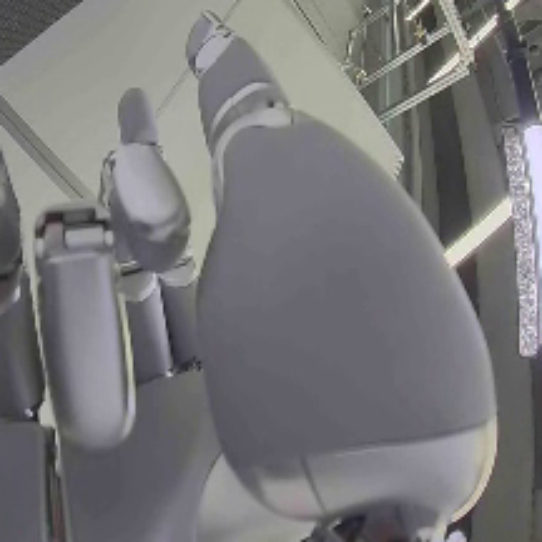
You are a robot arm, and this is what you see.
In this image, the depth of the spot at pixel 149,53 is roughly 1021 millimetres.
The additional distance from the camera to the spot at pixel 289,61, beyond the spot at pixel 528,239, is 778 millimetres.
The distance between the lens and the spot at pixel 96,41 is 877 millimetres.
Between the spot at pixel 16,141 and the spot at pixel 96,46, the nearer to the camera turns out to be the spot at pixel 16,141.
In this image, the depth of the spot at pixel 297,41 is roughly 1329 millimetres.
